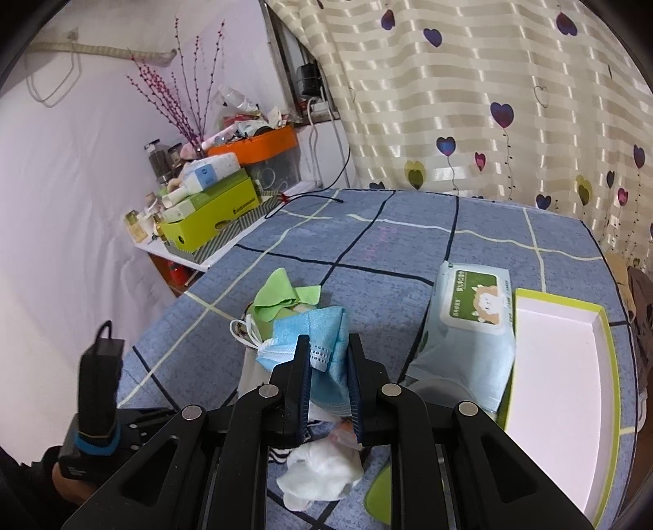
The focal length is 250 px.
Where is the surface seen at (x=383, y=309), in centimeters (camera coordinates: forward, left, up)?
(31.7, -7.5, -4.2)

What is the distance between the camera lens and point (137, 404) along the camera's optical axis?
26.3cm

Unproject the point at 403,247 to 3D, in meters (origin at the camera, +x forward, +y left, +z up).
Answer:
(0.407, -0.130, 0.050)

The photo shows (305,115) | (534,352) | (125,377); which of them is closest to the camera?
(534,352)

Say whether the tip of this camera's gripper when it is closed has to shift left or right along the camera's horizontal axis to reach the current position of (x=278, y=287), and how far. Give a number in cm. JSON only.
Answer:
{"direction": "left", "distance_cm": 5.9}

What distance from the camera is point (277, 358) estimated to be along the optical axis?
0.430ft

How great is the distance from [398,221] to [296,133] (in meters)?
0.513

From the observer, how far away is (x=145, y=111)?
28.58 inches

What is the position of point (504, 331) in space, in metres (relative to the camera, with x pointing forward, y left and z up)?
(0.172, -0.153, -0.047)

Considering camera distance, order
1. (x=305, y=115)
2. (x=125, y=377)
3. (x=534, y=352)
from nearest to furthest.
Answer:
(x=534, y=352), (x=125, y=377), (x=305, y=115)

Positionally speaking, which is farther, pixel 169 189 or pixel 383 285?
pixel 169 189

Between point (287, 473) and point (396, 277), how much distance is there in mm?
286

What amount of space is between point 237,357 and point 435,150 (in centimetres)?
57.4

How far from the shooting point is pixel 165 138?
868 millimetres

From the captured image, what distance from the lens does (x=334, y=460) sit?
157 mm

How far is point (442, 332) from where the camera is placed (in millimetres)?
199

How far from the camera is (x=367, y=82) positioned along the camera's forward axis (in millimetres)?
474

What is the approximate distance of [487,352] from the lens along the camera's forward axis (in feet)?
0.564

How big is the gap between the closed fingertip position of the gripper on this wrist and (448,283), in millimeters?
171

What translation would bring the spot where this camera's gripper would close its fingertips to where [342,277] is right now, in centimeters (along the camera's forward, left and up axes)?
(25.5, -2.5, 3.7)

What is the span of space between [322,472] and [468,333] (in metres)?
0.163

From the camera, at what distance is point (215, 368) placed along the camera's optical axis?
299mm

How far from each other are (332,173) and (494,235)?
0.566m

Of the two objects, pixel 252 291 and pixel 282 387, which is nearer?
pixel 282 387

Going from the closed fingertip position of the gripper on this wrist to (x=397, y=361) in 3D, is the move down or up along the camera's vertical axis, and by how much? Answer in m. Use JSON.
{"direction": "down", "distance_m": 0.055}

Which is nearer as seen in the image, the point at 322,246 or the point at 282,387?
the point at 282,387

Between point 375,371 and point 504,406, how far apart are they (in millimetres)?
177
